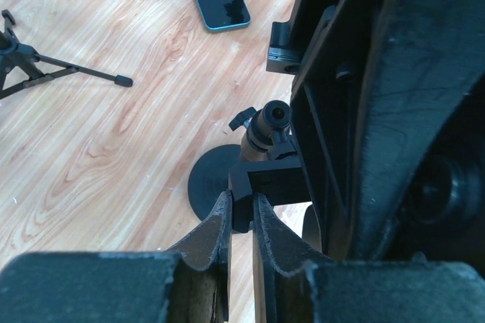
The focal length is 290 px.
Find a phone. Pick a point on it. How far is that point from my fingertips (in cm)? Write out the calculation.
Where the fingertips would meet: at (244, 198), depth ≈ 14.9 cm
Phone: at (224, 13), depth ≈ 43.3 cm
Forward = object depth − fingertip depth = 43.3 − 14.9 = 28.4 cm
Right of the fingertips ≈ -3.2 cm
Down from the fingertips ≈ -24.3 cm
Straight-line distance = √(forward² + right² + down²) = √(28.4² + (-3.2)² + (-24.3)²) = 37.5 cm
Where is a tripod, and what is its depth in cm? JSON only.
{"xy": [7, 54], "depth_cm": 30.0}
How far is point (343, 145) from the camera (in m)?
0.091
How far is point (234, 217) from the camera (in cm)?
13.6
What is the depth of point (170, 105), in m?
0.391
